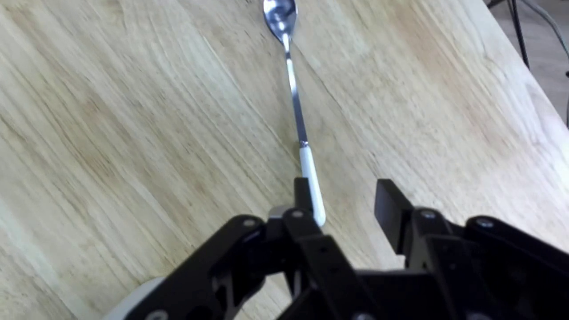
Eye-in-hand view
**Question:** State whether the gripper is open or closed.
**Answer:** The gripper is open.

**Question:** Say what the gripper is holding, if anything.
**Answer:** Nothing

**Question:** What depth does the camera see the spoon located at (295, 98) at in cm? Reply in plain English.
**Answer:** 24.5 cm from the camera.

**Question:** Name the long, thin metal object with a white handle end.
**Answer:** A spoon

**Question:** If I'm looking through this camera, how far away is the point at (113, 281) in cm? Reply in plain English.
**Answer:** Around 24.5 cm.

